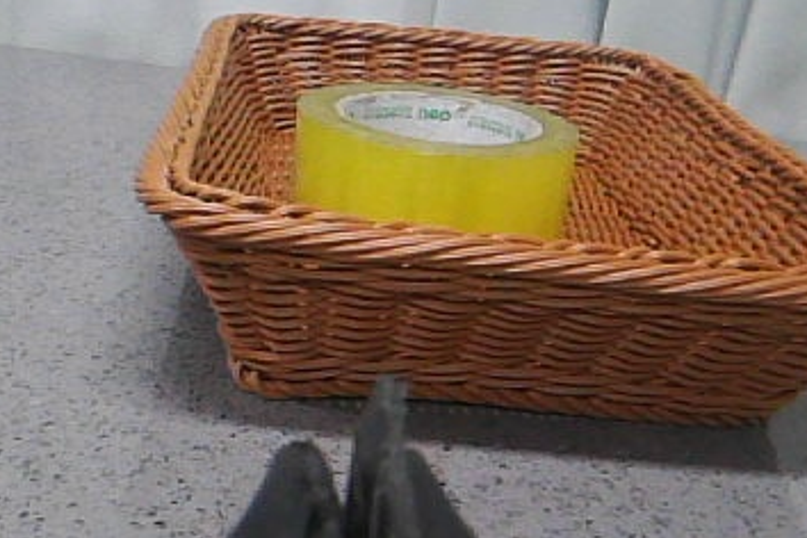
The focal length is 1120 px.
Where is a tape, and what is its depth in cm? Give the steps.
Position in the image: (420, 153)
Endpoints: (298, 139), (571, 174)
Size in the image = sqrt((571 - 298)^2 + (174 - 139)^2) = 275 px
Actual size ≈ 10.3 cm
Distance = focal length * actual size / size in the image = 1120 * 10.3 / 275 = 41.9 cm
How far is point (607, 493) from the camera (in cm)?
31.5
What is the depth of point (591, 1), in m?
0.760
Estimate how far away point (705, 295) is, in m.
0.298
